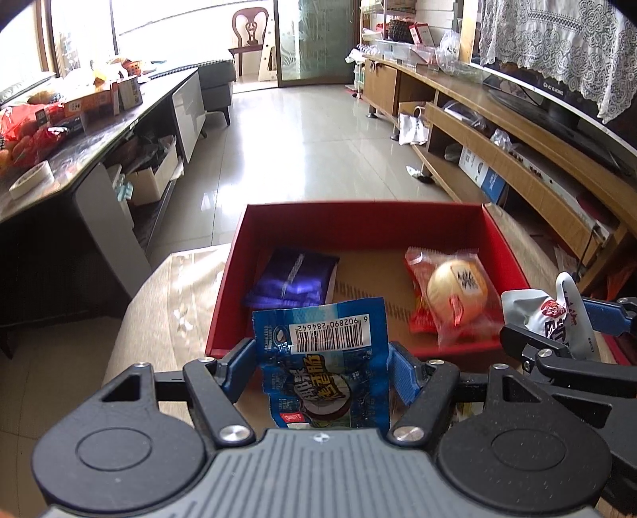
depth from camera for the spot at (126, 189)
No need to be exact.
21 in or so.
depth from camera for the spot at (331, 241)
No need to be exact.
13 in or so.
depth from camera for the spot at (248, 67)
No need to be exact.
104 in or so.
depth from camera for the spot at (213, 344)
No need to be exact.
8 in or so.
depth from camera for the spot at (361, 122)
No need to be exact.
58 in or so.
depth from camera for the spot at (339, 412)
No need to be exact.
5 in or so.
